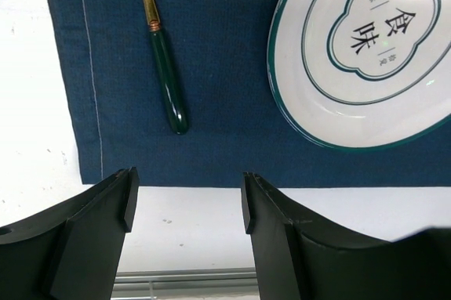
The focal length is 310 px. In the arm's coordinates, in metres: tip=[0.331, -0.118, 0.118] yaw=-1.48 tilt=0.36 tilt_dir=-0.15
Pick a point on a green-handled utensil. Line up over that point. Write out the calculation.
Green-handled utensil: pixel (167, 74)
Going straight down, the gripper lands at: (181, 99)
Offset right in the image ≈ -0.010 m
Offset up in the image ≈ 0.020 m
Image right, in the arm's axes = (cos(yaw), sin(yaw)) = (cos(-1.48), sin(-1.48)) = (0.091, -0.996)
Image up, in the arm's axes = (-sin(yaw), cos(yaw)) = (0.996, 0.091)
Move = offset right × image right + offset up × image up = -0.010 × (0.091, -0.996) + 0.020 × (0.996, 0.091) = (0.019, 0.012) m
Goal = tip + move = (0.331, -0.118) + (0.019, 0.012) = (0.350, -0.106) m
Distance to move = √(0.019² + 0.012²) = 0.022 m
Lined up before the move (within 0.02 m)? 0.022 ≥ 0.02, so no
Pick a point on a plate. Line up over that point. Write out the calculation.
Plate: pixel (359, 41)
Going straight down, the gripper lands at: (181, 99)
Offset right in the image ≈ 0.129 m
Offset up in the image ≈ 0.042 m
Image right, in the arm's axes = (cos(yaw), sin(yaw)) = (cos(-1.48), sin(-1.48)) = (0.091, -0.996)
Image up, in the arm's axes = (-sin(yaw), cos(yaw)) = (0.996, 0.091)
Move = offset right × image right + offset up × image up = 0.129 × (0.091, -0.996) + 0.042 × (0.996, 0.091) = (0.054, -0.125) m
Goal = tip + move = (0.331, -0.118) + (0.054, -0.125) = (0.385, -0.243) m
Distance to move = √(0.054² + (-0.125)²) = 0.136 m
Lined up before the move (within 0.02 m)? 0.136 ≥ 0.02, so no
